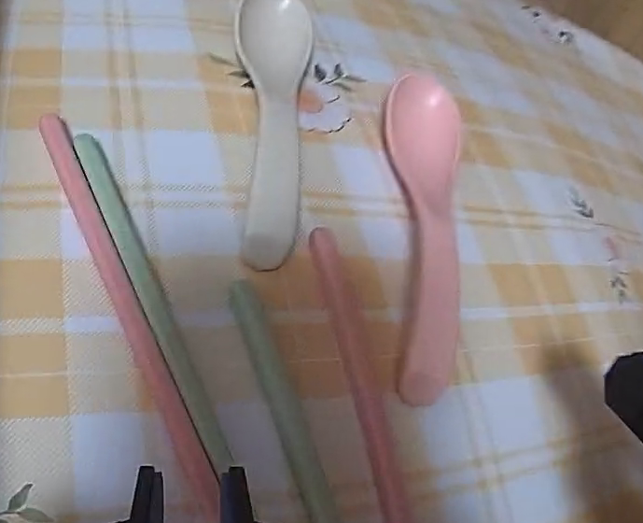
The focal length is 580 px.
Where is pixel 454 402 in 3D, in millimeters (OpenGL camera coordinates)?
(46, -46, -186)

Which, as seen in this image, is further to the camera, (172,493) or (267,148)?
(267,148)

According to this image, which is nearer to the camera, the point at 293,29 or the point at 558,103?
the point at 293,29

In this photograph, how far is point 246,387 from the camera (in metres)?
0.158

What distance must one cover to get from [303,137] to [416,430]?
12.0cm

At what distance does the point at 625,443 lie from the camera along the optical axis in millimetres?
214

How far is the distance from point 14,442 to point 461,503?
133 millimetres

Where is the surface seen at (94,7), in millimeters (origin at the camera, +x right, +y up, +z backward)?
(-96, 119, -229)

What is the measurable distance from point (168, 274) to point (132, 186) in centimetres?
3.5

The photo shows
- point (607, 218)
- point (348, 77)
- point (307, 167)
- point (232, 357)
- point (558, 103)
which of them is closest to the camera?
point (232, 357)

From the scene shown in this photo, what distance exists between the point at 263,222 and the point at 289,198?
0.041 ft

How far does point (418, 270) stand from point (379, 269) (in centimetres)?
1.6

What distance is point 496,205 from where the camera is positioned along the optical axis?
257 millimetres

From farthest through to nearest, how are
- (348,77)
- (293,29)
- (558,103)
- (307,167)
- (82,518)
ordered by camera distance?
(558,103) → (348,77) → (293,29) → (307,167) → (82,518)

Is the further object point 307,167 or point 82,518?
point 307,167

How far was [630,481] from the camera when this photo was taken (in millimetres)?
205

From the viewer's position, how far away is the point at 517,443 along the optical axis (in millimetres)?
189

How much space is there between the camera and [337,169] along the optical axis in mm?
224

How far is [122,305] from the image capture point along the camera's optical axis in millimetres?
156

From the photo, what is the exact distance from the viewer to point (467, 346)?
0.202 m

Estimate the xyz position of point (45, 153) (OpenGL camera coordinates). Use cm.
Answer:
(-9.0, 3.8, -17.4)

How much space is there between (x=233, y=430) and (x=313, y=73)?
0.171 metres

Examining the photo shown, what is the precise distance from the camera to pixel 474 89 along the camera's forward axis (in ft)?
1.027
